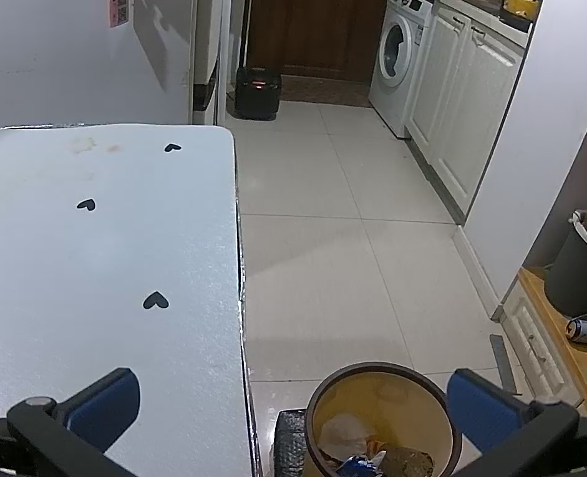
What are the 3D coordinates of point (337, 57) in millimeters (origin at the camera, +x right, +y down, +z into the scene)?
(307, -1284, 3123)

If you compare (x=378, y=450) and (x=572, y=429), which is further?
(x=378, y=450)

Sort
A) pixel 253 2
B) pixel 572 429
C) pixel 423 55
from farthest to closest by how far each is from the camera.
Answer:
pixel 253 2 > pixel 423 55 > pixel 572 429

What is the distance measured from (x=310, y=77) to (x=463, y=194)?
172.9cm

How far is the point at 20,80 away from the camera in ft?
3.133

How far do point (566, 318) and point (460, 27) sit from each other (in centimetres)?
134.8

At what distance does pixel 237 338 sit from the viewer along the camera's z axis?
45.3 cm

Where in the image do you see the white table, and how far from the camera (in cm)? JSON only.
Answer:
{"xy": [1, 259], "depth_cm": 49.4}

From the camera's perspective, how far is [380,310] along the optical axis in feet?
5.103

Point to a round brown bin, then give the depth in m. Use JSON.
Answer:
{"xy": [382, 428], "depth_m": 0.807}

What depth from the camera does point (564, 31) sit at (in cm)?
116.7

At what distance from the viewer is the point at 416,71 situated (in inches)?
91.50

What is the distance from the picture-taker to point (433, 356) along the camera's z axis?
1420mm

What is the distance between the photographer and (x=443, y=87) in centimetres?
206.8

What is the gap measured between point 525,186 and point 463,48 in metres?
0.790

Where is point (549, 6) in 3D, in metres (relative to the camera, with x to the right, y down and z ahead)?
(0.836, -0.776, 1.224)

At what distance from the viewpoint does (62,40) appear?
3.004ft

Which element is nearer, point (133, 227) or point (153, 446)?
point (153, 446)

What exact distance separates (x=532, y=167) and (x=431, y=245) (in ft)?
1.954
